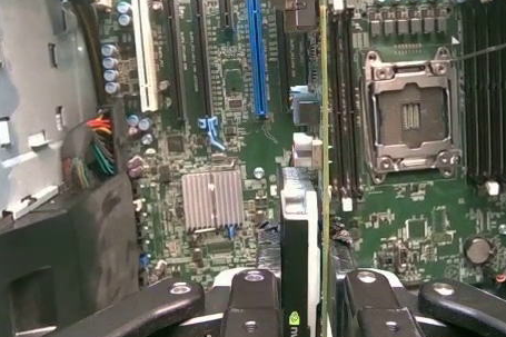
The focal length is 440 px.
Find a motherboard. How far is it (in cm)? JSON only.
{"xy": [219, 87], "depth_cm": 33.2}
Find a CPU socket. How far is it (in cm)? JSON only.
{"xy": [412, 121], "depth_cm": 34.1}
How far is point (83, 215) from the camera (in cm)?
23.2
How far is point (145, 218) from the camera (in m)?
0.34
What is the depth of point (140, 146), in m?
0.33
